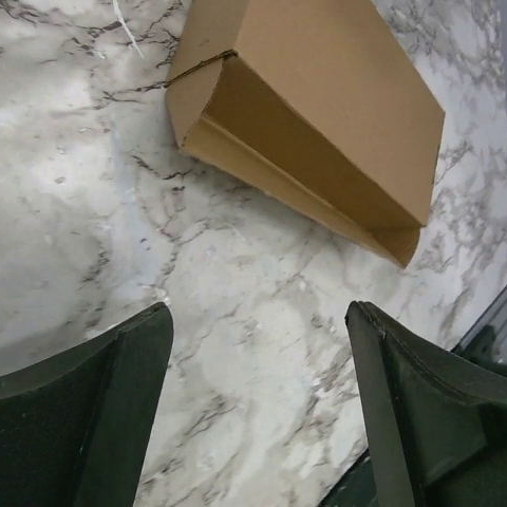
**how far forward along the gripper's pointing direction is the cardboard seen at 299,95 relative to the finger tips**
About 3.7 inches.

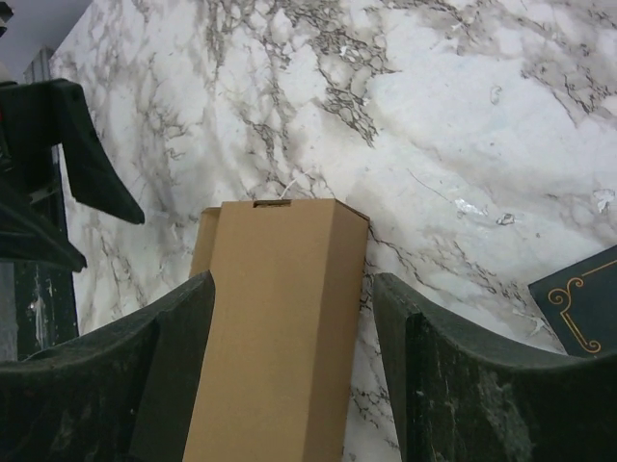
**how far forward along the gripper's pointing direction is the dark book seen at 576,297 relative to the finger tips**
About 0.3 inches.

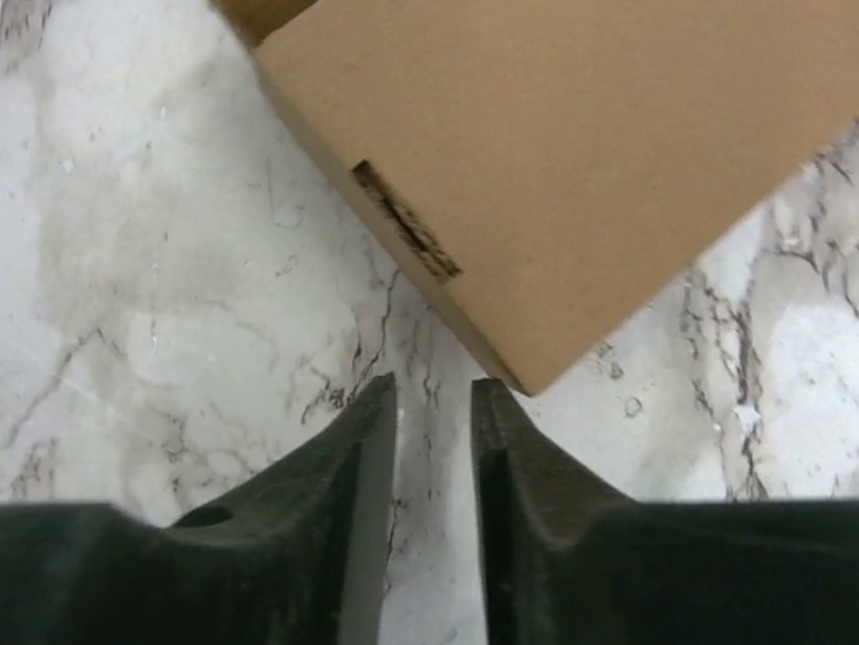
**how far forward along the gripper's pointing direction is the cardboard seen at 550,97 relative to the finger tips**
About 1.4 inches.

